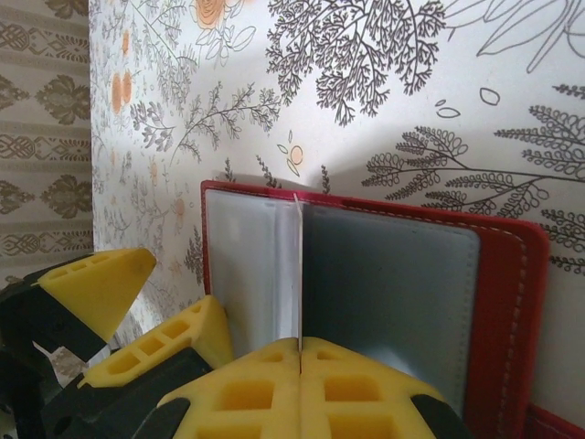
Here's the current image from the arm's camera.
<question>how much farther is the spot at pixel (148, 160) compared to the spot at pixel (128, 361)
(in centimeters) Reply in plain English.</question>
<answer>15.3 cm behind.</answer>
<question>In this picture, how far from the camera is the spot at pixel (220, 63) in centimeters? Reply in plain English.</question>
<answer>Roughly 18.2 cm from the viewpoint.</answer>
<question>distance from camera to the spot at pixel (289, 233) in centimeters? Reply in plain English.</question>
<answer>The spot at pixel (289, 233) sits about 13.3 cm away.</answer>
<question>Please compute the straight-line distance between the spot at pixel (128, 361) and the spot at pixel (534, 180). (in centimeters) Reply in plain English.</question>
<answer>About 14.2 cm apart.</answer>
